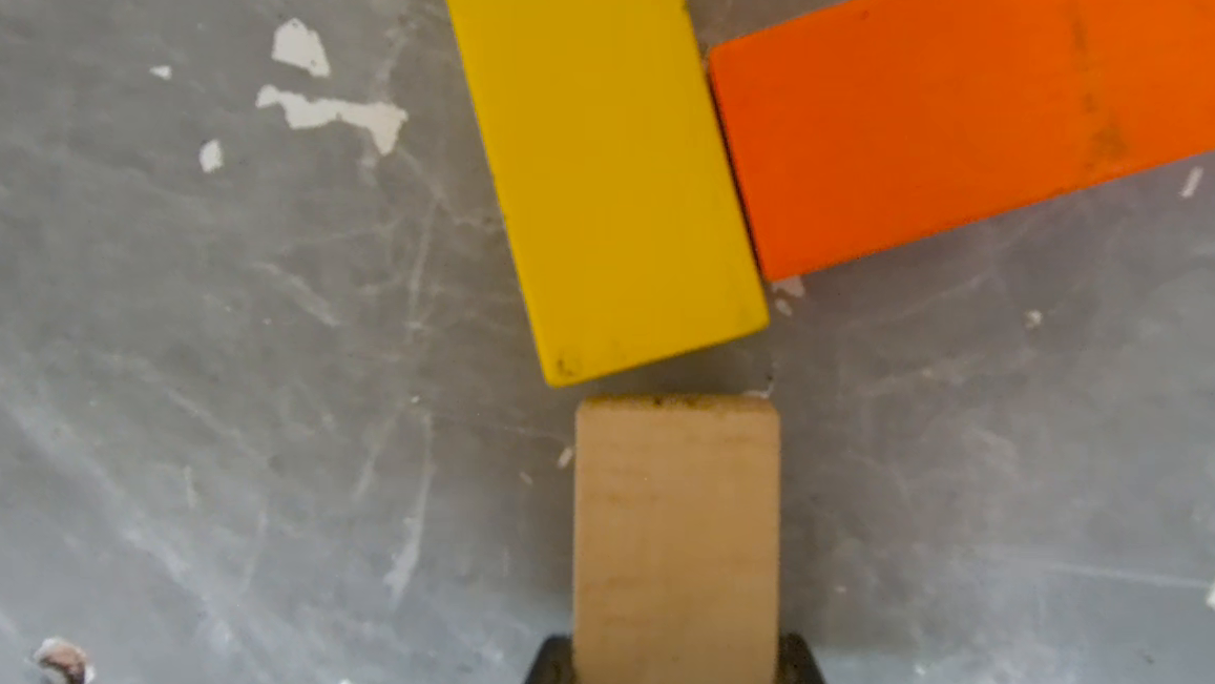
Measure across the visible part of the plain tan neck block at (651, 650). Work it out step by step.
Actual size ≈ 2.4 cm
Edges: (573, 649), (776, 653)
Size in pixels = sqrt((776 - 573)^2 + (653 - 649)^2) = 203 px
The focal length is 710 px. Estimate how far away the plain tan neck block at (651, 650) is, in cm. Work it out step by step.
Depth = focal length * actual size / size in pixels = 710 * 2.4 / 203 = 8.4 cm
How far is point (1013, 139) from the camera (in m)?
0.085
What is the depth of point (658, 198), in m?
0.089
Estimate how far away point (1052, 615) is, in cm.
10.0
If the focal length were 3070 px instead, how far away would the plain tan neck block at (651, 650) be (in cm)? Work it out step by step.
Depth = focal length * actual size / size in pixels = 3070 * 2.4 / 203 = 36.3 cm
